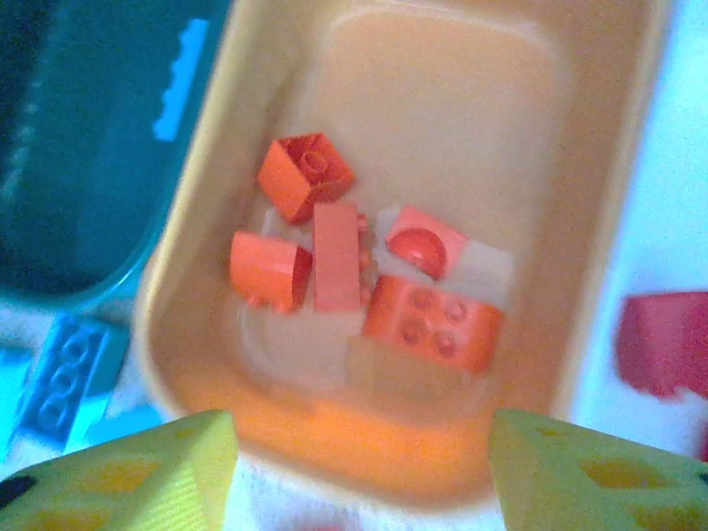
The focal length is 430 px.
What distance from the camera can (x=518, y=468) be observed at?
0.079 m

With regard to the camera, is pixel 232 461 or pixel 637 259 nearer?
pixel 232 461

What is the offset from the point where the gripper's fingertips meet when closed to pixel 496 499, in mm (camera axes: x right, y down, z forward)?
(46, 42, 50)

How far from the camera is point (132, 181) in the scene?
0.803 ft

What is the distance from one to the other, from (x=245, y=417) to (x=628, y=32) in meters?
0.216

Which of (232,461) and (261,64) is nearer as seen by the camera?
(232,461)

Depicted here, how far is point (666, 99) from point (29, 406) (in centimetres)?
35.2

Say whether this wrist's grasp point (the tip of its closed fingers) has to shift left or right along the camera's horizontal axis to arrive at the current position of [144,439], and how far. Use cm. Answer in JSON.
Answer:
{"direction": "left", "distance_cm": 3.8}

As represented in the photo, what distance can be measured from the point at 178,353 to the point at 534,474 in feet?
0.503

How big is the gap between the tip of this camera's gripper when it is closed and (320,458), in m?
0.081

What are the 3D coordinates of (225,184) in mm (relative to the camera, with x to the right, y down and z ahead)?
(-60, -39, 199)

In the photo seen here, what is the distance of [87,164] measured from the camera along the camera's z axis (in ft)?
0.821

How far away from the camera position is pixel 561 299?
6.42 inches

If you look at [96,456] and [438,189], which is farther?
[438,189]

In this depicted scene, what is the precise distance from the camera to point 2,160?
0.823 feet

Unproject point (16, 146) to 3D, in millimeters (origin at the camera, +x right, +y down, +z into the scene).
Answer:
(-201, -73, 254)

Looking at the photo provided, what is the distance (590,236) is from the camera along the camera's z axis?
15.2 centimetres

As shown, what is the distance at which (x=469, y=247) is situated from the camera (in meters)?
0.217

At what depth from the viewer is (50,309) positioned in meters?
0.170

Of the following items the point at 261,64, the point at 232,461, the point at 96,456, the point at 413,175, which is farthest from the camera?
the point at 413,175

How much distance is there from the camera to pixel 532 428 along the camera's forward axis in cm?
7.8

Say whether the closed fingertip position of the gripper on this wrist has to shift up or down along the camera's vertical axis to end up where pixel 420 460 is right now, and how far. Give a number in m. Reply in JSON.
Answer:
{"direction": "down", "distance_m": 0.044}

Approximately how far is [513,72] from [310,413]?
0.653 ft

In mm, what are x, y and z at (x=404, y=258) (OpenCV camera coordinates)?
(24, -6, 213)

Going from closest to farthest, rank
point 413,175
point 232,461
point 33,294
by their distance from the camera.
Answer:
1. point 232,461
2. point 33,294
3. point 413,175

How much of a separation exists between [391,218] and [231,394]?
0.114 meters

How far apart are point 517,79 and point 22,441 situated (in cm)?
33.3
